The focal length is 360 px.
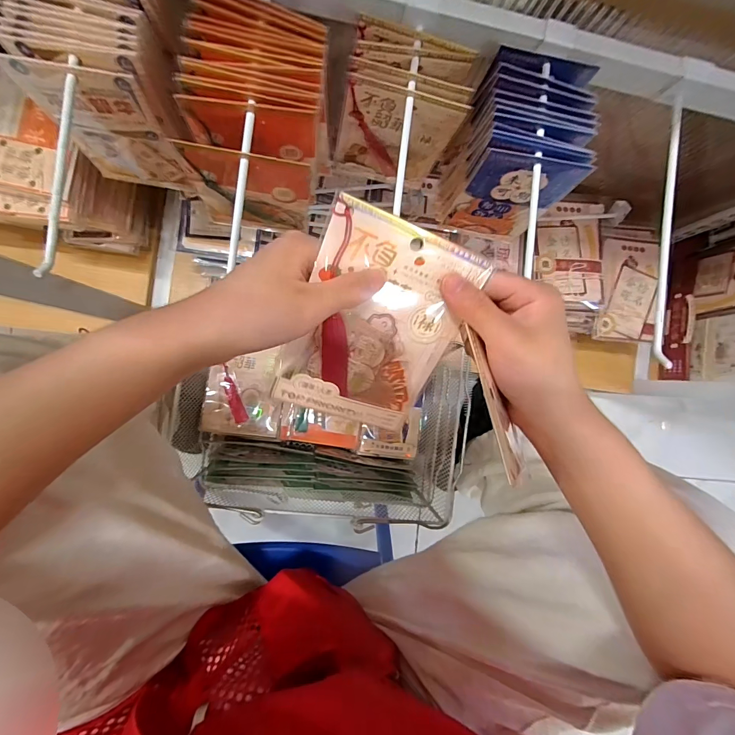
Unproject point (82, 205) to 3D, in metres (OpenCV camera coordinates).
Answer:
(-0.329, -0.186, 0.419)

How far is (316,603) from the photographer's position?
345 millimetres

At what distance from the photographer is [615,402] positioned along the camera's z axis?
2.629 feet

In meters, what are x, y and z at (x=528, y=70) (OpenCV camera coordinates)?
(0.136, -0.251, 0.307)

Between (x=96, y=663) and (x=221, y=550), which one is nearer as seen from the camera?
(x=96, y=663)

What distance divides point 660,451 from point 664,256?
2.419 ft

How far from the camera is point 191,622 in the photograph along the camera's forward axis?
322 mm

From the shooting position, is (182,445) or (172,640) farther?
(182,445)

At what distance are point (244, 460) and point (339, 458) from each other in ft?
0.43

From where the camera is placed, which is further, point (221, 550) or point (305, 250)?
point (221, 550)

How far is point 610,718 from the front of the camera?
0.885 ft

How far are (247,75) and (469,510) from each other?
25.38 inches

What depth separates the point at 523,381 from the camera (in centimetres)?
21.0

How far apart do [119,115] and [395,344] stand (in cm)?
29.5

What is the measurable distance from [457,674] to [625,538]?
0.20 meters

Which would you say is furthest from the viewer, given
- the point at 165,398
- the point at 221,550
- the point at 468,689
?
the point at 165,398

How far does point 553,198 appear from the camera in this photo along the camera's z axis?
338mm

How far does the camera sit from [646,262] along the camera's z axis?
0.60 metres

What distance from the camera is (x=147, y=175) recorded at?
1.162 ft

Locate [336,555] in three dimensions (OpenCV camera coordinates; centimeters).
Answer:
(-4.0, 24.5, 47.3)

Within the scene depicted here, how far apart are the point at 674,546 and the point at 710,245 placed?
68.8cm

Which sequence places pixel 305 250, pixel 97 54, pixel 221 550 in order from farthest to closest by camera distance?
pixel 221 550 → pixel 97 54 → pixel 305 250

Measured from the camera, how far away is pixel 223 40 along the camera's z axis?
271 millimetres
